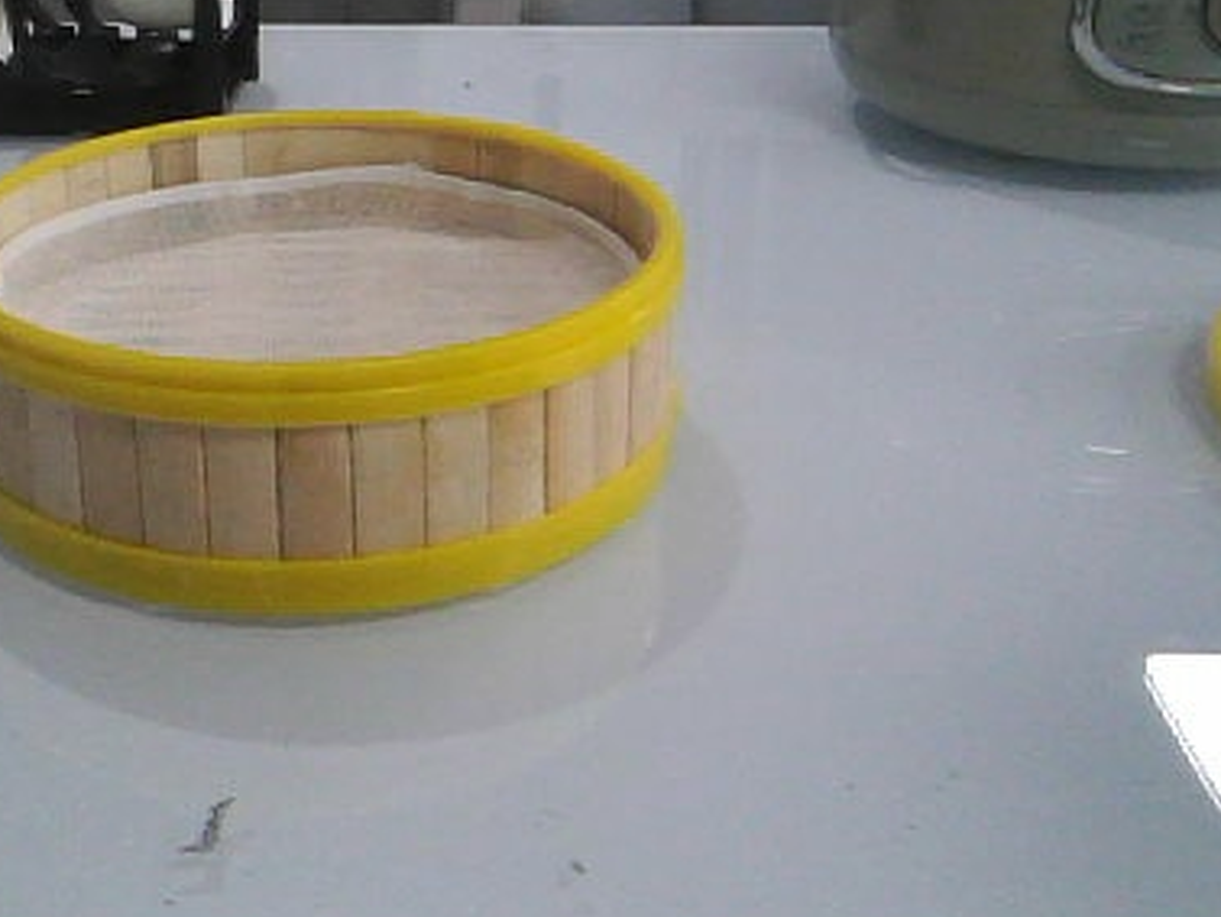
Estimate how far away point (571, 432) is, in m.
0.411
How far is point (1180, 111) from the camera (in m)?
0.649
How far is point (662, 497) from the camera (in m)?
0.459
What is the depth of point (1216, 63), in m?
0.633
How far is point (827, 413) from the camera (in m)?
0.506
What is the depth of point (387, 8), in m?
1.478
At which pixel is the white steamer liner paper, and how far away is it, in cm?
(299, 264), 54.6 cm
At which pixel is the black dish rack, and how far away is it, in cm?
(21, 69), 75.7 cm
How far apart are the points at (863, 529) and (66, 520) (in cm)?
21.8
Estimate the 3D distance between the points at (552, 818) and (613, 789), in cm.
1.7
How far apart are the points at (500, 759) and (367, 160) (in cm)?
27.2
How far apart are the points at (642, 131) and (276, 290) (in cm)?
31.6
